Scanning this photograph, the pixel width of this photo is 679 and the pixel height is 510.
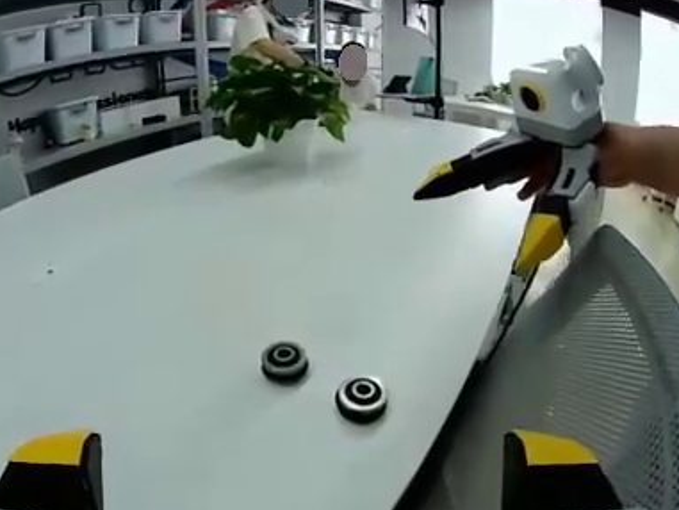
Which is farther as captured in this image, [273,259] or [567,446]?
[273,259]

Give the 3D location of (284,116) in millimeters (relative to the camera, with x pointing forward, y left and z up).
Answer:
(852, 129, 330)

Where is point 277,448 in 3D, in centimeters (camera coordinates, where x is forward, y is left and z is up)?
(27.0, 4.8, -15.4)

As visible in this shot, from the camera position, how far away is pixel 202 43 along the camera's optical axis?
7.223ft

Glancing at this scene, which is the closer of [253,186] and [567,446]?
[567,446]

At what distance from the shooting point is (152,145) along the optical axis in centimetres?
265.9

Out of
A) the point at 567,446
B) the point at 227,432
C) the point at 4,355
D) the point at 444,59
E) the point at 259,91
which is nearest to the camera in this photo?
the point at 567,446

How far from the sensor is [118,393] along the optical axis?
301 millimetres

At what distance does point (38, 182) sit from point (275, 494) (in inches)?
109.21

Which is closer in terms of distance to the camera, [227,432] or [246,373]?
[227,432]

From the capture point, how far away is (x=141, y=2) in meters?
2.199

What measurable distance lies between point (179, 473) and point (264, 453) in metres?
0.071

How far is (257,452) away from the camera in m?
0.265

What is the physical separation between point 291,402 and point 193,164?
2.923ft

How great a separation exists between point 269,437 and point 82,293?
35.8cm

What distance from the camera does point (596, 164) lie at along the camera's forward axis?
0.250 meters

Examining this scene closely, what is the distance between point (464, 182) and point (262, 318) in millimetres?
259

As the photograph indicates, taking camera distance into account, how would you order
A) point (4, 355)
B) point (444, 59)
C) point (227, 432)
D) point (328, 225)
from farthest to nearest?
1. point (444, 59)
2. point (328, 225)
3. point (4, 355)
4. point (227, 432)

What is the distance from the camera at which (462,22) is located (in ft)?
15.073

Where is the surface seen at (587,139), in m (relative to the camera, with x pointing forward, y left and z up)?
(0.252, -0.204, 0.095)

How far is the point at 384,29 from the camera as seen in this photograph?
5.022 meters

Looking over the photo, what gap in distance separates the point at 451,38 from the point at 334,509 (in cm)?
592.4

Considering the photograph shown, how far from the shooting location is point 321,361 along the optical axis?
359 mm
